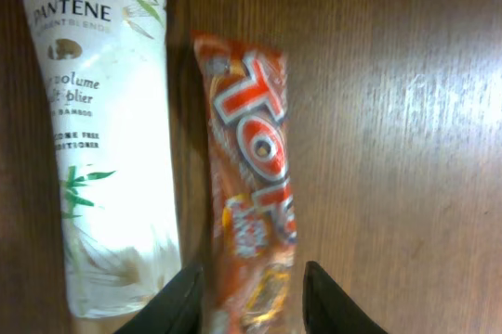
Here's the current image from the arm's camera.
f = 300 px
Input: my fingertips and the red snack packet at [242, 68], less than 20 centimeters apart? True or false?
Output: True
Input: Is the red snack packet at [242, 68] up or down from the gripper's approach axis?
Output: Up
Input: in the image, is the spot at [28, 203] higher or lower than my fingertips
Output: Higher
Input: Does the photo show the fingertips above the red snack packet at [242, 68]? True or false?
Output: False
